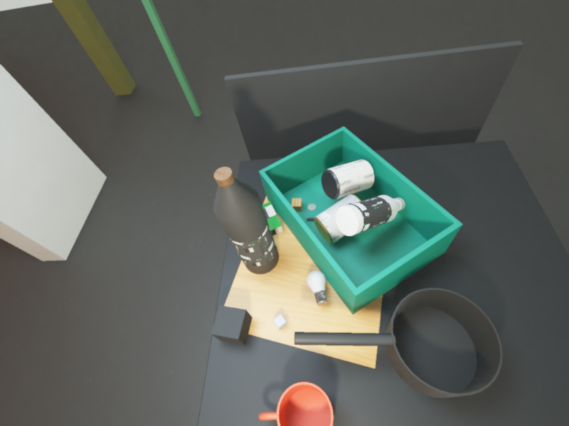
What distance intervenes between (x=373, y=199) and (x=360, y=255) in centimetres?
14.7

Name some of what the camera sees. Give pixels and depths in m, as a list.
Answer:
- can [347, 179]: 0.684 m
- pot [432, 343]: 0.578 m
- bulb [318, 287]: 0.641 m
- bottle [367, 214]: 0.595 m

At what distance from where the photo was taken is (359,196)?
0.80m

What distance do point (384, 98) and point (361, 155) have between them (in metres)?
0.26

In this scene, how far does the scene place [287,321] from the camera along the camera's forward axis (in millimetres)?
644

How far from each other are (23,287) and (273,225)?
1.59 m

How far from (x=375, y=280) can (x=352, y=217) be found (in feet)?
0.42

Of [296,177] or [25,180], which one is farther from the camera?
[25,180]

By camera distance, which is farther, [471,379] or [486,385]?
[471,379]

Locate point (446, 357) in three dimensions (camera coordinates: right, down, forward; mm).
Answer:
(304, 272, 562)

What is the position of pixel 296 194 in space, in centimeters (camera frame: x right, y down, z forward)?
(3.3, -5.1, 83.5)

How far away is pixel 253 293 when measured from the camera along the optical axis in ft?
2.27

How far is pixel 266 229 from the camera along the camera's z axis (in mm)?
606

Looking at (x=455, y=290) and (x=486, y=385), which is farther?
(x=455, y=290)

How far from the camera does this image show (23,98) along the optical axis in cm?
142.7

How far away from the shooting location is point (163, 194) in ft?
5.89

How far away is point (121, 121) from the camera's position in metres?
2.30

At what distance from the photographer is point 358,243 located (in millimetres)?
724
